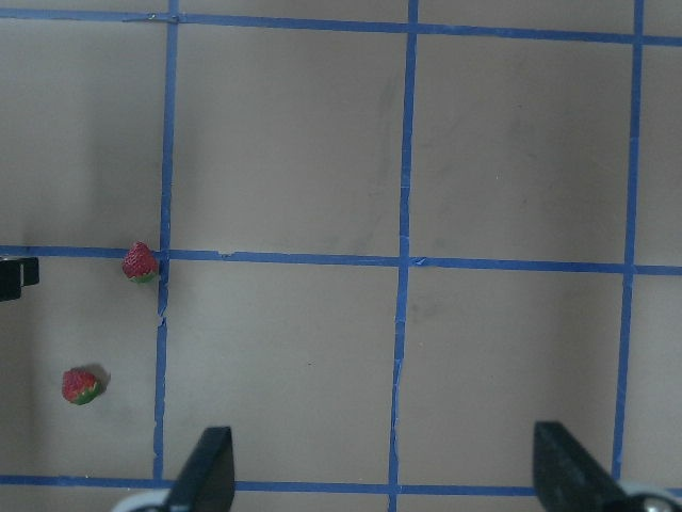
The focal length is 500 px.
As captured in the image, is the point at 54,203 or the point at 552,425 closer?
the point at 552,425

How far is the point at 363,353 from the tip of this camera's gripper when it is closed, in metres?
0.35

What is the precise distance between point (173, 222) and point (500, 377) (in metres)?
0.37

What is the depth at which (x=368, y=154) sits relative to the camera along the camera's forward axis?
1.661 ft

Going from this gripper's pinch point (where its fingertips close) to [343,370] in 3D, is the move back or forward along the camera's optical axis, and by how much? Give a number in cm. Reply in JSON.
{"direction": "forward", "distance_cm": 35.0}

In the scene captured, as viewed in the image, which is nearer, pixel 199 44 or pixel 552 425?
pixel 552 425

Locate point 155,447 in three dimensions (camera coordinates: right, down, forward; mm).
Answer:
(-192, 194, 505)

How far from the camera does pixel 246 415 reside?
0.51 metres

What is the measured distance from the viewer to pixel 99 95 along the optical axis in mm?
497

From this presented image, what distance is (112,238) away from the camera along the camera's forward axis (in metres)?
0.50

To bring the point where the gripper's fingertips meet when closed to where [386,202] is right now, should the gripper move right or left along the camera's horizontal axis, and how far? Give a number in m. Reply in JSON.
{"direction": "right", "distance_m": 0.033}

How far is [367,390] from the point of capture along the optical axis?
511 mm

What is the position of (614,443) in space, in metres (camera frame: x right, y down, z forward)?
(0.287, 0.195, 0.519)

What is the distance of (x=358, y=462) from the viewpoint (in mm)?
512

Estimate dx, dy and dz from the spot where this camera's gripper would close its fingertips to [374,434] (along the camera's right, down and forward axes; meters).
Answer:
(0.021, 0.125, 0.352)

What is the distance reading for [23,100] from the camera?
495mm

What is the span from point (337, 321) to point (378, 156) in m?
0.17

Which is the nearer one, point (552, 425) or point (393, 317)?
point (552, 425)

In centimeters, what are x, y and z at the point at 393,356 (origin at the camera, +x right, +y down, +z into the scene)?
(5.3, 10.2, 51.1)

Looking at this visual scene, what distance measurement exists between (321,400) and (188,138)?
30.0 centimetres

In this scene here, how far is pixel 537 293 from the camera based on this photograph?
0.51 meters

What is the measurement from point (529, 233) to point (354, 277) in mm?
187

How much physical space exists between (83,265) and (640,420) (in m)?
0.60

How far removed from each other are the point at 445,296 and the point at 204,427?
28.3 cm

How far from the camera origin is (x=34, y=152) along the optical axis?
0.50m
